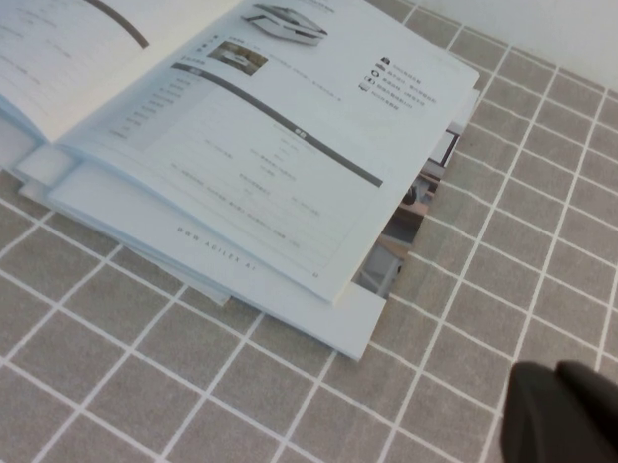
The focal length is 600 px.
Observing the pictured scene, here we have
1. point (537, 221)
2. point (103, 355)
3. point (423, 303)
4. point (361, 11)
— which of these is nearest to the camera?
point (103, 355)

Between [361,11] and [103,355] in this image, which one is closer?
[103,355]

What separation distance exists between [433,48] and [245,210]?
0.27m

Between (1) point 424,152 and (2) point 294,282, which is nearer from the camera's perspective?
(2) point 294,282

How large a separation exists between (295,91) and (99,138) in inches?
5.88

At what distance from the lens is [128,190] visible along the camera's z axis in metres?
0.38

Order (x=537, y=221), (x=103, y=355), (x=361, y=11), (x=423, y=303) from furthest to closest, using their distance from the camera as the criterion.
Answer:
(x=361, y=11) → (x=537, y=221) → (x=423, y=303) → (x=103, y=355)

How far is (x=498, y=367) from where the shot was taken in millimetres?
367

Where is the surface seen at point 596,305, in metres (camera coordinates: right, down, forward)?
(0.197, 0.051, 0.414)

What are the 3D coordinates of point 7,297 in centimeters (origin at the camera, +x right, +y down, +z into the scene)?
(-16.7, 3.7, 33.4)

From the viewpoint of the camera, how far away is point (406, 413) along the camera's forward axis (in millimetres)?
337

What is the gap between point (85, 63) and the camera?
1.389 ft

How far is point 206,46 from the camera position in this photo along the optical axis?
474mm

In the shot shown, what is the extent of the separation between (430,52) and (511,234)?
0.635 ft

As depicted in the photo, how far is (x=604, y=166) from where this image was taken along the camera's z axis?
0.51 m

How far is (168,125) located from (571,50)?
39.3 cm

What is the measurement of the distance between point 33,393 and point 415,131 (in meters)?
0.32

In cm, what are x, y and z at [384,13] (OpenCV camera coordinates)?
(7.3, -21.0, 58.7)

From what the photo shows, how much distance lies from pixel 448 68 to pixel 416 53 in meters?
0.03

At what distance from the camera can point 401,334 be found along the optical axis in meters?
0.37

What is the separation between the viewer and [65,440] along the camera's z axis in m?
0.29

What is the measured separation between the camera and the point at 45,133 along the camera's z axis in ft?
1.28
